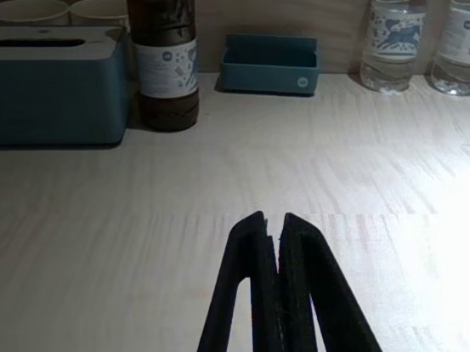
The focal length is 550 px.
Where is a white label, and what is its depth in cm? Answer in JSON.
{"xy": [164, 62], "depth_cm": 53.3}
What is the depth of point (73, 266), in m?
0.410
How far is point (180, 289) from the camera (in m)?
0.391
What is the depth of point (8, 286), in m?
0.393
